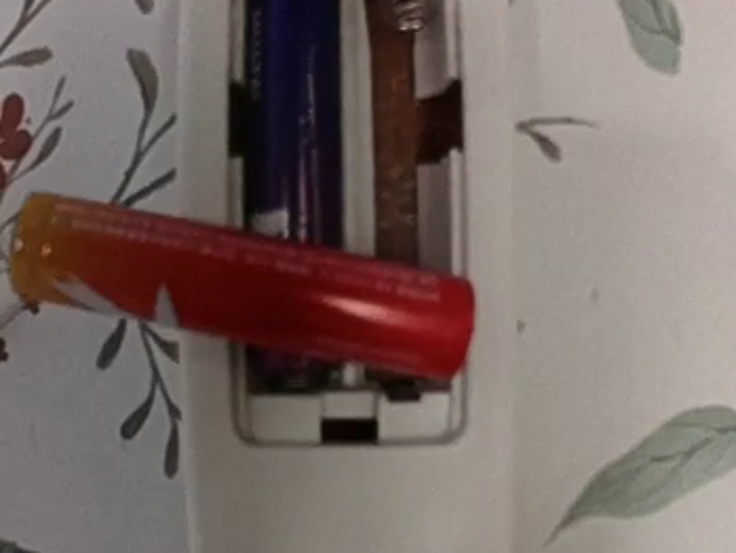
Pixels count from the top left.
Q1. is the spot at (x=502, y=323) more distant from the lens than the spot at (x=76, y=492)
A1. no

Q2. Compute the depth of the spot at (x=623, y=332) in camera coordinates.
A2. about 0.093m

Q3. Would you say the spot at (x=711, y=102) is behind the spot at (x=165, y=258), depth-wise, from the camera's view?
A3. yes

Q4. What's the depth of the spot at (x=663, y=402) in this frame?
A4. about 0.092m

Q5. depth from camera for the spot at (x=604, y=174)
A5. about 0.093m

